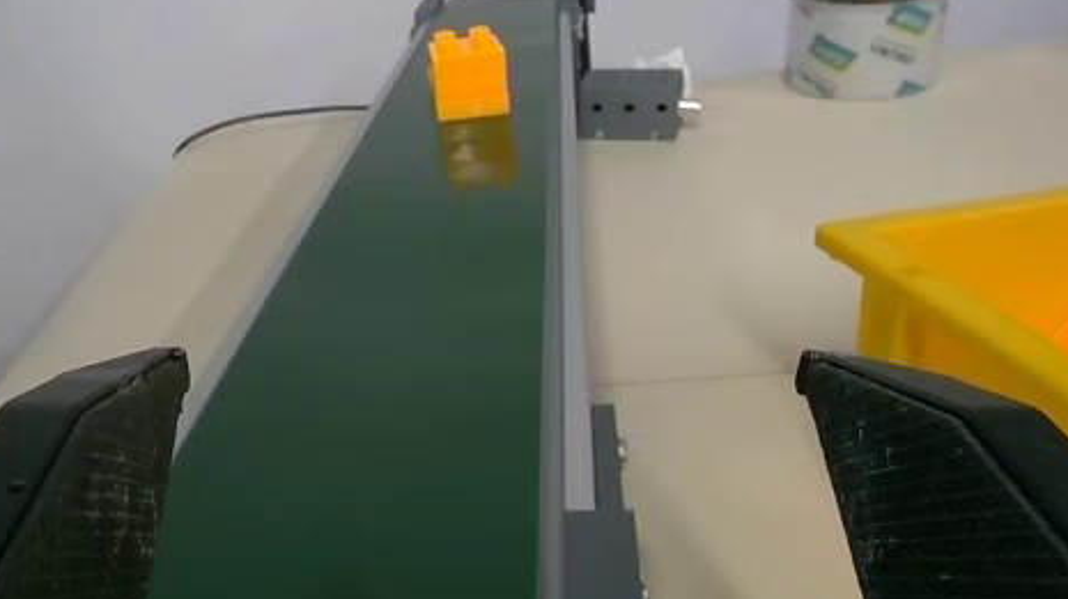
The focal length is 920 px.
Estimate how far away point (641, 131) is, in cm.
55.7
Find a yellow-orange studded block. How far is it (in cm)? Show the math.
Pixel: (469, 65)
Opposite edges: (430, 77), (505, 69)
Apparent size = √((505 − 430)² + (77 − 69)²) = 75 px
Real size ≈ 3.4 cm
Depth = focal length × real size / apparent size = 920 × 3.4 / 75 = 41.7 cm
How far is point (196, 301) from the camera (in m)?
0.441
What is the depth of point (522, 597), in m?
0.151
